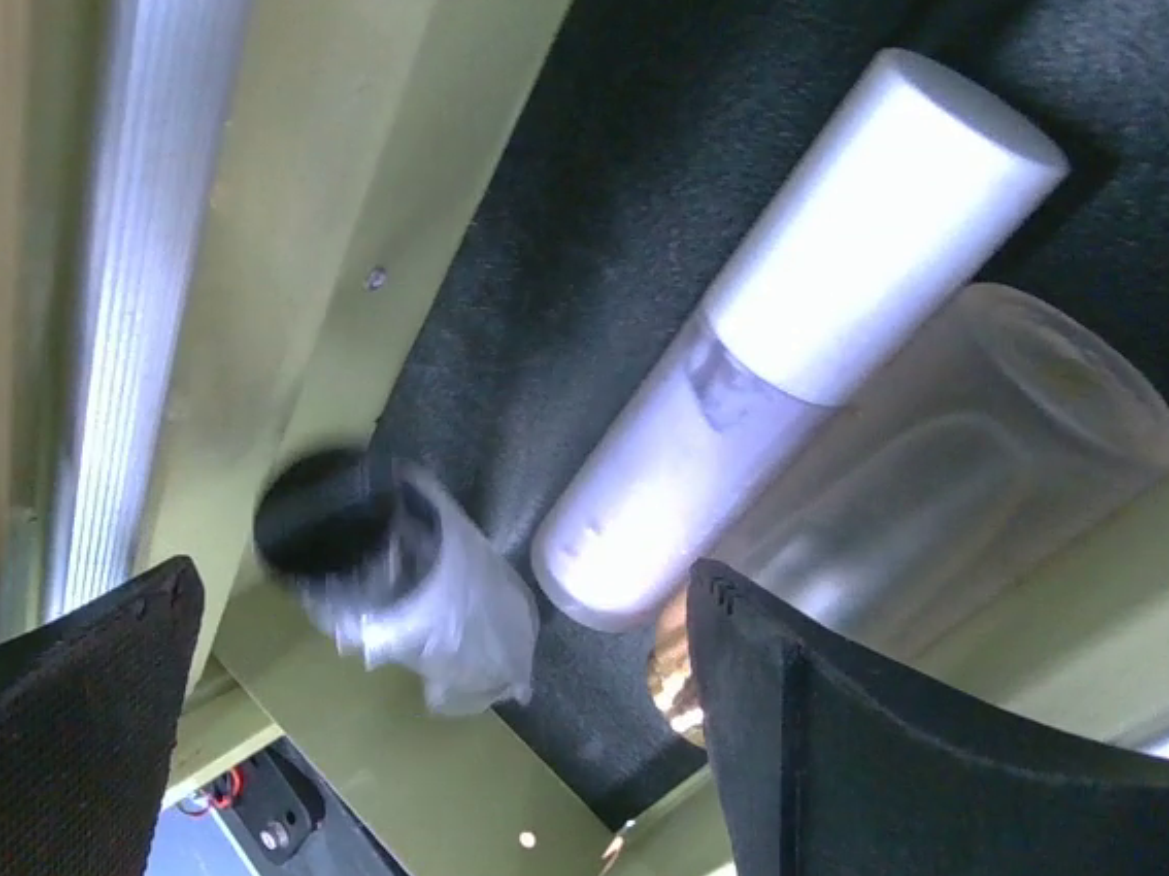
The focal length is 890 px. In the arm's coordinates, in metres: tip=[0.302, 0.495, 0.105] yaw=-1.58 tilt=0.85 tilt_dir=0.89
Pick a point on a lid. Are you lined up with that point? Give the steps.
Lid: at (930, 167)
Going straight down, the gripper lands at: (581, 507)
Gap right in the picture ~ 0.054 m
Gap up in the picture ~ 0.067 m
Picture right, in the arm's axes = (cos(yaw), sin(yaw)) = (cos(-1.58), sin(-1.58)) = (-0.009, -1.000)
Picture up, in the arm's axes = (-sin(yaw), cos(yaw)) = (1.000, -0.009)
Move = gap right * picture right + gap up * picture up = 0.054 * (-0.009, -1.000) + 0.067 * (1.000, -0.009) = (0.067, -0.055) m
New position = tip + move = (0.302, 0.495) + (0.067, -0.055) = (0.369, 0.440) m
Length of the move = sqrt(0.067**2 + (-0.055)**2) = 0.087 m
Lined up (within 0.02 m)? 0.087 >= 0.02, so no
